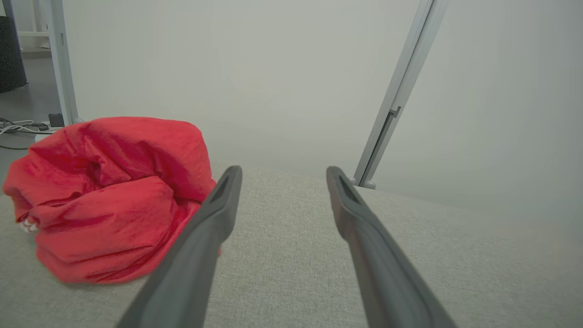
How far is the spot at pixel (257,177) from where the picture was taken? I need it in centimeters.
40.7 cm
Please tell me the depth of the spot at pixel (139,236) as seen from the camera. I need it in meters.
0.194 m
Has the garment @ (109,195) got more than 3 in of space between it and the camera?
yes
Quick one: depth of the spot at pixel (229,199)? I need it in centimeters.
8.3 cm
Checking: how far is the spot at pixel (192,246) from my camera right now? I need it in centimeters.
6.6 cm
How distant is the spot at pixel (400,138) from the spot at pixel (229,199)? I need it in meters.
0.710 m
